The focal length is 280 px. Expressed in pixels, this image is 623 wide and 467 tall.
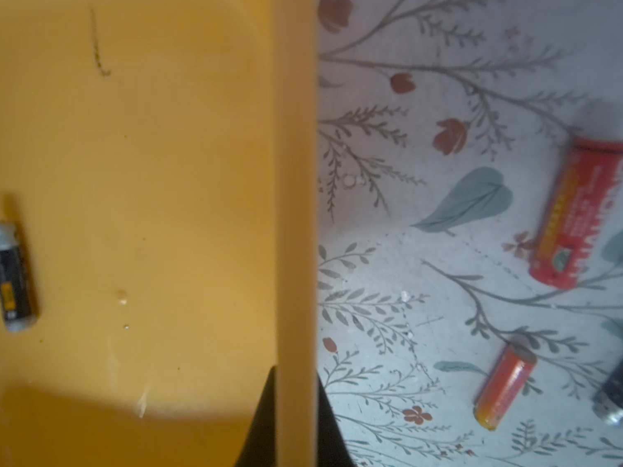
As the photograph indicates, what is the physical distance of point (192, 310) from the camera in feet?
0.394

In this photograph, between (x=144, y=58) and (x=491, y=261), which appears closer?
(x=144, y=58)

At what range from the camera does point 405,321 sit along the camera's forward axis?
0.446 feet

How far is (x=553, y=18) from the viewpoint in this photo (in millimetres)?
86

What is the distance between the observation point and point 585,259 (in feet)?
0.330

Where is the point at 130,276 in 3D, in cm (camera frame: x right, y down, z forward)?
(-8.1, 1.8, 11.8)

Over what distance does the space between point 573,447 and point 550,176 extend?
140 millimetres

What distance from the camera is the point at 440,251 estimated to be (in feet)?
0.393

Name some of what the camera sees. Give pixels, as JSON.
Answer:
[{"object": "shallow yellow-orange plastic storage box", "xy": [296, 176]}]

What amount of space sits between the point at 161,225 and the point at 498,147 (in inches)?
5.15

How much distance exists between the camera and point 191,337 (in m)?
0.123

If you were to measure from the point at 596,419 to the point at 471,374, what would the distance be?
6.1cm

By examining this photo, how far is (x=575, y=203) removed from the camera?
96 mm

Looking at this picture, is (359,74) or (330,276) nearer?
(359,74)

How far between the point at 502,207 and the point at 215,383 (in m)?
0.138

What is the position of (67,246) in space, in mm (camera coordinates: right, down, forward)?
(-110, 6, 116)

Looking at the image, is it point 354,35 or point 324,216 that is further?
point 324,216

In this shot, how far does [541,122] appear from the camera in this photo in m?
0.097
